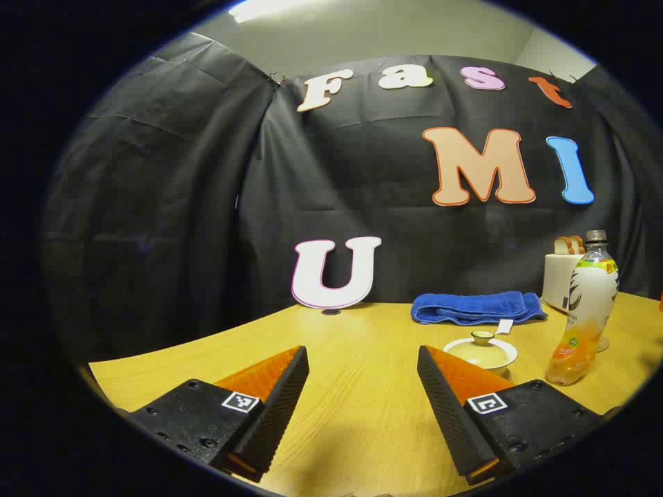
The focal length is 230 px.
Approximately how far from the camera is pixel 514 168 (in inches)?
20.30

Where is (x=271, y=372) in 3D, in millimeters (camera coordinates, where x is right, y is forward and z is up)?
(-36, 101, -76)

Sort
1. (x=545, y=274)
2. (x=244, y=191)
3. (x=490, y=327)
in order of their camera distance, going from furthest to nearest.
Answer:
1. (x=244, y=191)
2. (x=545, y=274)
3. (x=490, y=327)

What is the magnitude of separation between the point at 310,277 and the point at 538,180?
0.92m

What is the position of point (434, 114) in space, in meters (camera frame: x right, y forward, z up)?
(0.366, 0.630, 0.593)

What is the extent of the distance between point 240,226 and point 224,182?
20.2 centimetres

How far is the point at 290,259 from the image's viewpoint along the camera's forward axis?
85.9 centimetres

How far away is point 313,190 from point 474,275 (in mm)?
713

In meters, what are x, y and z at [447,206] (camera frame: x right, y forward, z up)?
(0.381, 0.651, 0.165)

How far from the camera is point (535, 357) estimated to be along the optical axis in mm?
196

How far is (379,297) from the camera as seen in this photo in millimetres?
785

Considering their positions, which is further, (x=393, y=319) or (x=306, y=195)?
(x=306, y=195)

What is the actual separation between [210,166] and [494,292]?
1.13 m

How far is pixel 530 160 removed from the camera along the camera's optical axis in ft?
1.58

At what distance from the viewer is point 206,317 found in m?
0.63

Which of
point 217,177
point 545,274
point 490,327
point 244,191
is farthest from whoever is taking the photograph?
point 244,191

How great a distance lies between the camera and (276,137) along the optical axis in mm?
882

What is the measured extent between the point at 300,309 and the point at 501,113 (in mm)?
1121

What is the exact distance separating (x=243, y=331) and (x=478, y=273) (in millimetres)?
734

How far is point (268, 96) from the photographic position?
876 millimetres

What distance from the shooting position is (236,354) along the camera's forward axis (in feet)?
1.06

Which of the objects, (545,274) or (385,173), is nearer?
(545,274)

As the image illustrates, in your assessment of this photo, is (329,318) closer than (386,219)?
Yes
